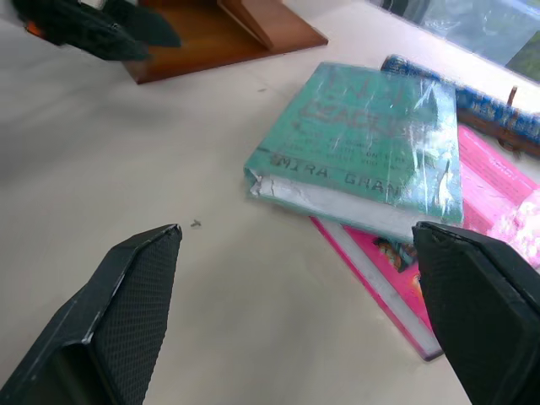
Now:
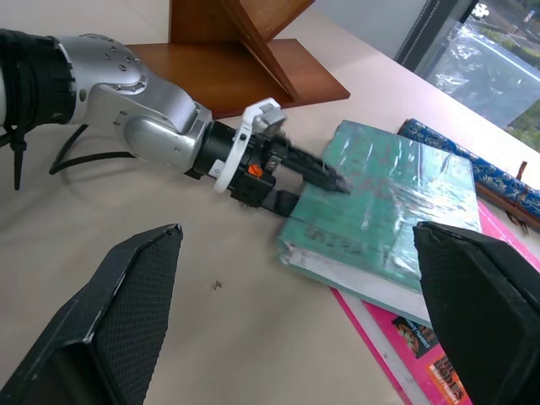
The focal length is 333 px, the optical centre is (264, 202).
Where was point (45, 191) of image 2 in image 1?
[20, 148]
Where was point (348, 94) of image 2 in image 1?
[326, 41]
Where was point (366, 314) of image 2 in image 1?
[347, 238]
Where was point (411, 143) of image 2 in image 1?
[390, 77]
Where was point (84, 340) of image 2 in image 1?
on the gripper
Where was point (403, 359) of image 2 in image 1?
[387, 276]
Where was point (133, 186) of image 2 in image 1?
[107, 139]
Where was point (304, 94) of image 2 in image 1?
[279, 43]
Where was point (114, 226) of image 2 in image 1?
[89, 175]
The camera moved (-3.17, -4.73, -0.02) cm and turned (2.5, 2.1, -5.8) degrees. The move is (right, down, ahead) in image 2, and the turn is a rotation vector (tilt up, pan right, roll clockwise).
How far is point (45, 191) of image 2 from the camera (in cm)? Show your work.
Same point in image 1: (20, 148)
Lens distortion: small
Corrected for the turn = (20, 148) rotated by (-2.5, -2.1, 5.8) degrees = (9, 136)
Disparity in y = 136 − 191 = -55 px
Pixels from centre = 136 − 202 = -66 px
Depth = (focal length × move down − pixels from centre × move ahead) / disparity = (333 × (-4.73) − (-66) × (-0.02)) / (-55) = (-1575.09 − 1.32) / (-55) = -1576.41 / (-55) = 28.7 cm
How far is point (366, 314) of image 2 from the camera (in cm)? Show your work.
Same point in image 1: (347, 238)
Lens distortion: small
Corrected for the turn = (347, 238) rotated by (-2.5, -2.1, 5.8) degrees = (330, 260)
Disparity in y = 260 − 314 = -54 px
Pixels from centre = 260 − 202 = 58 px
Depth = (focal length × move down − pixels from centre × move ahead) / disparity = (333 × (-4.73) − 58 × (-0.02)) / (-54) = (-1575.09 − (-1.16)) / (-54) = -1573.93 / (-54) = 29.1 cm
